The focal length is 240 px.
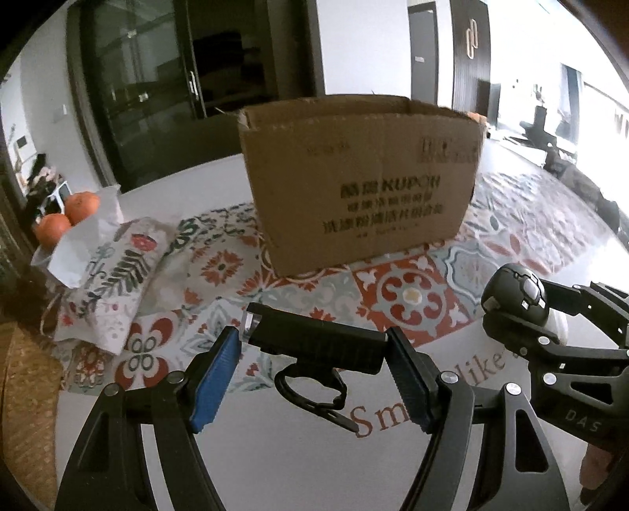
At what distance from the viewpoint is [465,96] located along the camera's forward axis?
6.015ft

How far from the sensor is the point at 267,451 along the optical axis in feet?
0.44

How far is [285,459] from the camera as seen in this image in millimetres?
128

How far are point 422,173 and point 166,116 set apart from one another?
62.59 inches

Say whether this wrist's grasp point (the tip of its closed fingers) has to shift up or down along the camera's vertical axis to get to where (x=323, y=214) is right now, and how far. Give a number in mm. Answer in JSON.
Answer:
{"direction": "up", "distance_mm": 79}

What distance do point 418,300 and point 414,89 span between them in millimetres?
3894

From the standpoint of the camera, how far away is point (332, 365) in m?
0.10

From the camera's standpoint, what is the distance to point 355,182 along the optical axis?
0.18m

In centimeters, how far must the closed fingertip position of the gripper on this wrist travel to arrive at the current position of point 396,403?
9.3

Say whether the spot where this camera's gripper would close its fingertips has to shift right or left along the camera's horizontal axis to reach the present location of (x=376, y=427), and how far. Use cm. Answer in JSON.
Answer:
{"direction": "right", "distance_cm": 4.6}

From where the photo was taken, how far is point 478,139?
168 mm

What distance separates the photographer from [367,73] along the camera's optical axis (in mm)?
1084

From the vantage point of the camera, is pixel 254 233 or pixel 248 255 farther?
pixel 254 233

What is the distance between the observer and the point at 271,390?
16.8 cm

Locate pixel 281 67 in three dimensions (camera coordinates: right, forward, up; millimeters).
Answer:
(-191, 1139, 1269)

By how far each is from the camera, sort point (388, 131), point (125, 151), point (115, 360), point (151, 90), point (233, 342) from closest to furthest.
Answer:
point (233, 342)
point (388, 131)
point (115, 360)
point (151, 90)
point (125, 151)

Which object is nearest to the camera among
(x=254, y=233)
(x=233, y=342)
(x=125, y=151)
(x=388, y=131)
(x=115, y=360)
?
(x=233, y=342)

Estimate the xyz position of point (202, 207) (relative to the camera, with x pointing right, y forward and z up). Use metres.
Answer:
(-0.189, 0.379, 0.103)

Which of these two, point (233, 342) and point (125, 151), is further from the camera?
point (125, 151)

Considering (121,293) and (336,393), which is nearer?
(336,393)

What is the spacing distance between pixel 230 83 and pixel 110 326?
5.172ft

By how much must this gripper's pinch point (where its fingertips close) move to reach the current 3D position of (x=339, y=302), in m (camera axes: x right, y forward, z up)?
(0.025, 0.090, 0.002)

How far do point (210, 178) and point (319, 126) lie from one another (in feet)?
1.36

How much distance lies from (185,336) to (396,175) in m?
0.24

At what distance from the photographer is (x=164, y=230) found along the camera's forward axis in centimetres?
28.8

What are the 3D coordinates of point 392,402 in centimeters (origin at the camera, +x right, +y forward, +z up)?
(6.0, 15.1, -10.0)

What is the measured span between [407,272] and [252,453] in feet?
0.72
